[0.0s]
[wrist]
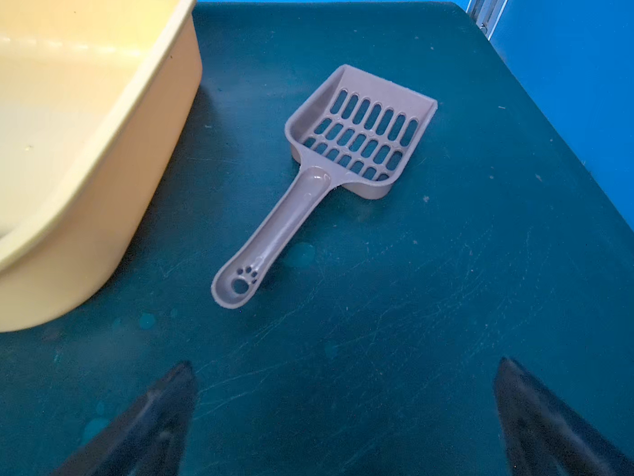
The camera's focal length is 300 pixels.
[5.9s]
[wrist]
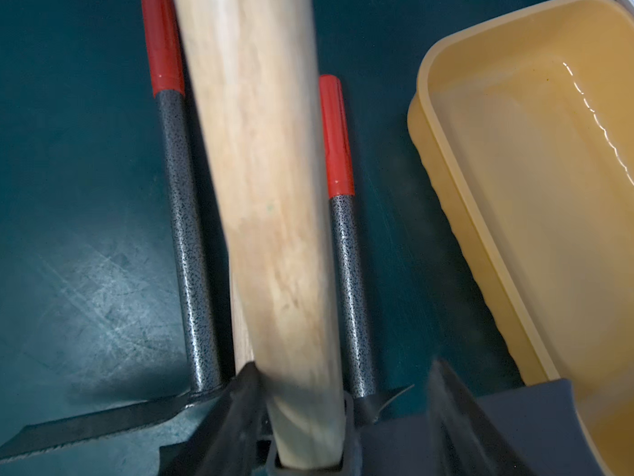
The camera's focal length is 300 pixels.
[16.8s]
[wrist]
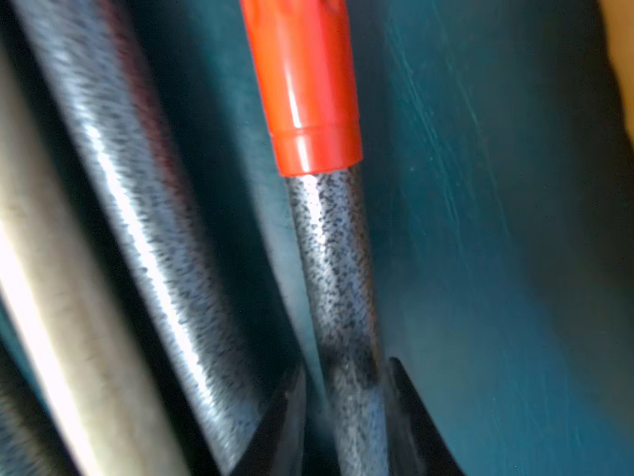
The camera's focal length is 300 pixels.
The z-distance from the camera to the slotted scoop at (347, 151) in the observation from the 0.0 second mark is 22.8 centimetres.
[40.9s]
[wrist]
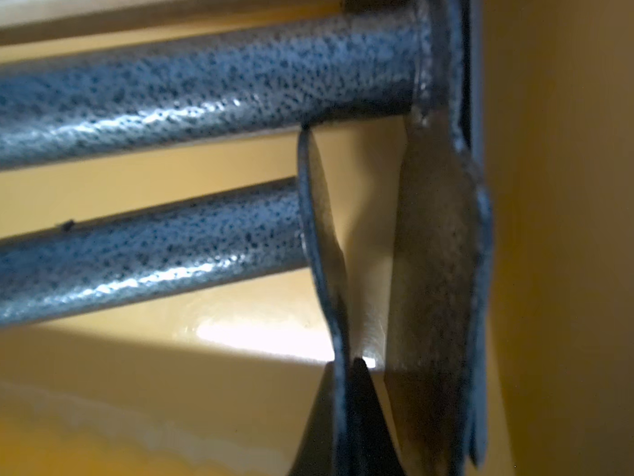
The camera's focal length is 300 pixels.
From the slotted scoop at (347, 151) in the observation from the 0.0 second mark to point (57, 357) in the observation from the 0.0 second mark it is 20.2 centimetres.
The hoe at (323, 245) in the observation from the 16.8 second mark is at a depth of 8.4 centimetres.
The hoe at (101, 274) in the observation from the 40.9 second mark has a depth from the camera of 8.1 centimetres.
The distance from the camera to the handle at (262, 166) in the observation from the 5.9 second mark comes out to 6.2 centimetres.
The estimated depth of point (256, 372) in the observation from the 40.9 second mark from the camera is 14.2 centimetres.
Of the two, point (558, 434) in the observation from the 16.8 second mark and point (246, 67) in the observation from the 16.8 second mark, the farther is point (558, 434) in the observation from the 16.8 second mark.
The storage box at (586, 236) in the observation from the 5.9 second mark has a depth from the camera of 29.8 centimetres.
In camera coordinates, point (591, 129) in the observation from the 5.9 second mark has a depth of 31.1 centimetres.
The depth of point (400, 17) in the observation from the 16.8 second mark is 8.8 centimetres.
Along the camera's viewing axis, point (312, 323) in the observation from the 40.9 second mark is 13.0 centimetres out.
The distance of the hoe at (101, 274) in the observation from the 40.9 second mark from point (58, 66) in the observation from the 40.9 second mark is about 4.6 centimetres.
